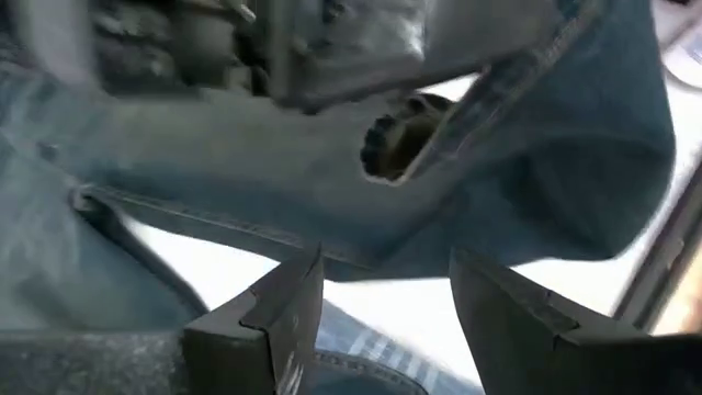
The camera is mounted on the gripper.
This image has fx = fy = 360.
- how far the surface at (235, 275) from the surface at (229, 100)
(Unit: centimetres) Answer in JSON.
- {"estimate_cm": 19.3}
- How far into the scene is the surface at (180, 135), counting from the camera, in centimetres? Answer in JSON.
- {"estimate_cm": 39.9}
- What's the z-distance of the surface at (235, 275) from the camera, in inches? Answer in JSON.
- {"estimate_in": 14.7}
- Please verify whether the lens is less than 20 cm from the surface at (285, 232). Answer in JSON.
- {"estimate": false}
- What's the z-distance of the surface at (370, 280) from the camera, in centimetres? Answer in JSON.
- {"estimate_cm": 33.1}
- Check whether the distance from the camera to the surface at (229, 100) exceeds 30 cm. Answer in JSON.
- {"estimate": true}
